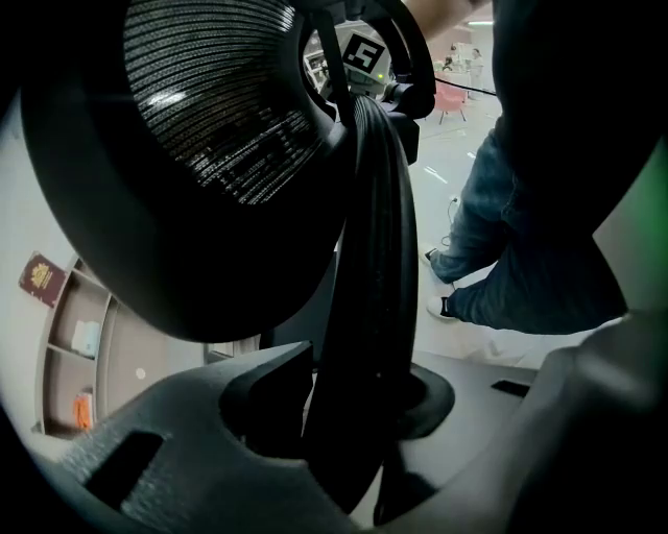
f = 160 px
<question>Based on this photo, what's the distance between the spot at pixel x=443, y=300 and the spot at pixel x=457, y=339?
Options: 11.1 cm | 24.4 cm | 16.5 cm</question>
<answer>24.4 cm</answer>
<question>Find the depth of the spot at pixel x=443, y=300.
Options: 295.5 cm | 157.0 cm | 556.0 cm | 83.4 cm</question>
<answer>83.4 cm</answer>
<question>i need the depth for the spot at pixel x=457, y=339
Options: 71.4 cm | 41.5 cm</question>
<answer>71.4 cm</answer>
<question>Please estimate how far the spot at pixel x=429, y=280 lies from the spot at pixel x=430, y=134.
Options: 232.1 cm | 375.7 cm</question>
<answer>232.1 cm</answer>
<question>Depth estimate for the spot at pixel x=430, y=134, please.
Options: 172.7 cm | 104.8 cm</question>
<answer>172.7 cm</answer>
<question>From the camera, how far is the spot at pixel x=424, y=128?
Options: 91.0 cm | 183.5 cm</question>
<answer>183.5 cm</answer>
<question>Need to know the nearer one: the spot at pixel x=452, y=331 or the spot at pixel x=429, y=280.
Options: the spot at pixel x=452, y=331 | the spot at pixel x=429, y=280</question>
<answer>the spot at pixel x=452, y=331</answer>
